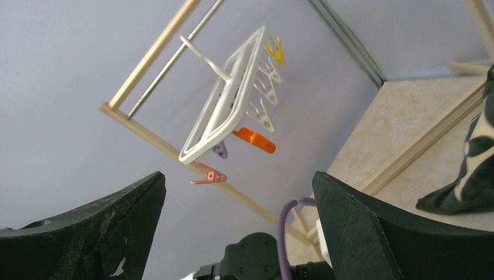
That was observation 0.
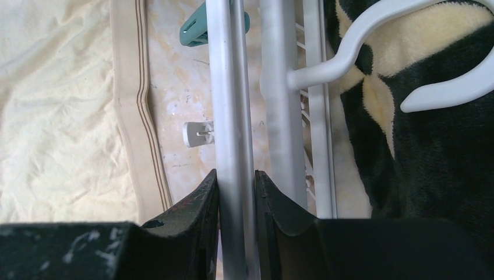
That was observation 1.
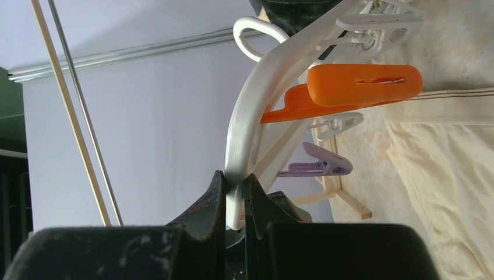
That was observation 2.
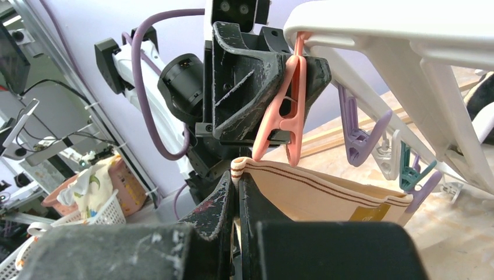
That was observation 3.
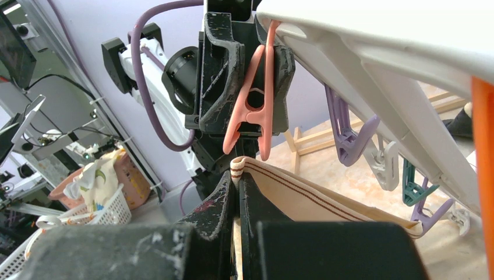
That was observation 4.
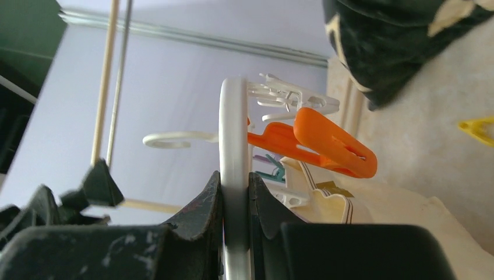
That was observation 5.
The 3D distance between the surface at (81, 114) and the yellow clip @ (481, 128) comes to 960 mm.
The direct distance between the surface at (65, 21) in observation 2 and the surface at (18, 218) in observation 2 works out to 2267 mm.
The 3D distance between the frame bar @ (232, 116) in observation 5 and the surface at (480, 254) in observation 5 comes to 298 mm.
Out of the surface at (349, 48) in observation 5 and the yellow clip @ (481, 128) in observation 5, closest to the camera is the yellow clip @ (481, 128) in observation 5.
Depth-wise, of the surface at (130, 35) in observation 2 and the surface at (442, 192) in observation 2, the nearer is the surface at (442, 192) in observation 2.
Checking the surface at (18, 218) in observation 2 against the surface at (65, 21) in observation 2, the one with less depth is the surface at (65, 21) in observation 2.
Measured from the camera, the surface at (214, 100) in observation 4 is 172 mm away.
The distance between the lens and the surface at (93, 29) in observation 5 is 888 mm.
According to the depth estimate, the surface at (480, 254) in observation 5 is 247 mm from the camera.
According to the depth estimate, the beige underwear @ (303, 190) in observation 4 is 149 mm from the camera.
